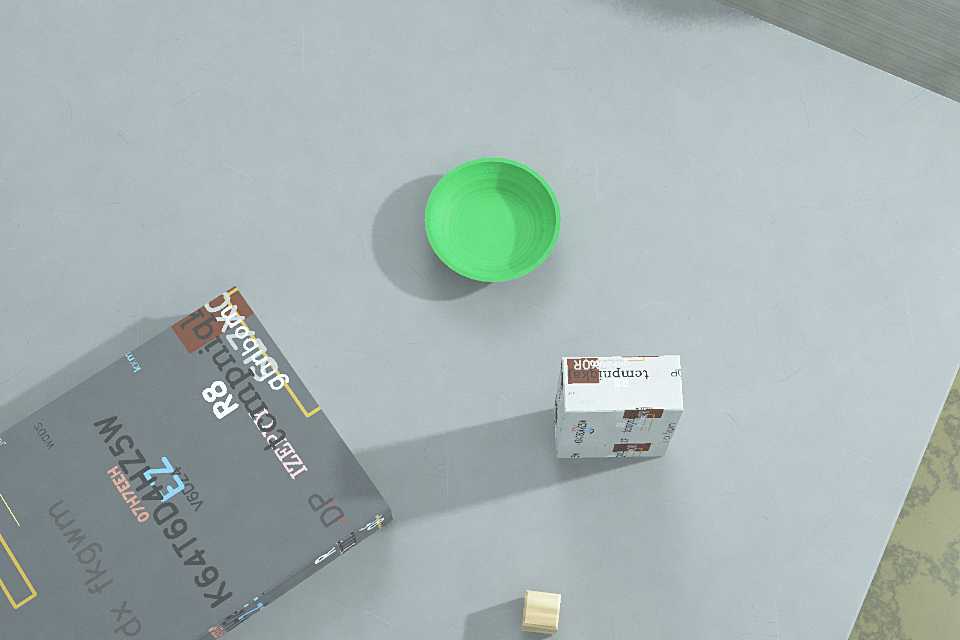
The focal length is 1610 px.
[request] Is it the bowl at (x=492, y=219) or the box at (x=617, y=406) that's closer to the camera?
Options: the box | the bowl
[reply] the box
[request] What distance separates the block at (x=541, y=612) from the camera?
Options: 92.3 cm | 56.5 cm
[reply] 92.3 cm
[request] How far away does point (x=301, y=480) sit from the point where this was shot?
Options: 94.0 cm | 169.2 cm
[reply] 94.0 cm
[request] The block at (x=541, y=612) to the bowl at (x=492, y=219), how far?
Options: 13.1 cm | 25.5 cm | 50.0 cm
[reply] 25.5 cm
[request] I need to know: is point (x=417, y=288) over 60 cm from the camera?
Options: No | Yes
[reply] Yes
[request] From where this photo was taken, how far away is point (x=57, y=456)?
Options: 189.1 cm | 94.4 cm
[reply] 94.4 cm
[request] Could you estimate how far point (x=572, y=362) is from the camera?
Options: 47.4 cm | 169.1 cm | 89.6 cm | 25.1 cm
[reply] 89.6 cm
